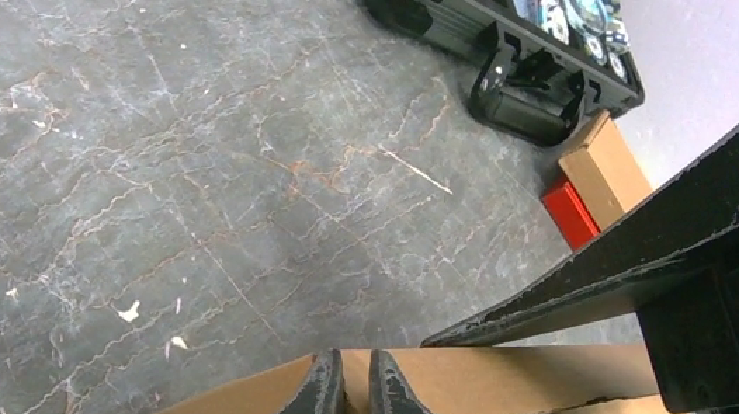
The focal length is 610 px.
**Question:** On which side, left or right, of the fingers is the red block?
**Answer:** right

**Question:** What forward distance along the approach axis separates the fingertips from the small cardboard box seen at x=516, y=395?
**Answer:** 1.5 centimetres

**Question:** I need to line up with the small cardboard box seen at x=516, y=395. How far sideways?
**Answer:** right: 5.1 centimetres

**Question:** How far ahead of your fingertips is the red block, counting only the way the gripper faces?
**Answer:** 29.9 centimetres

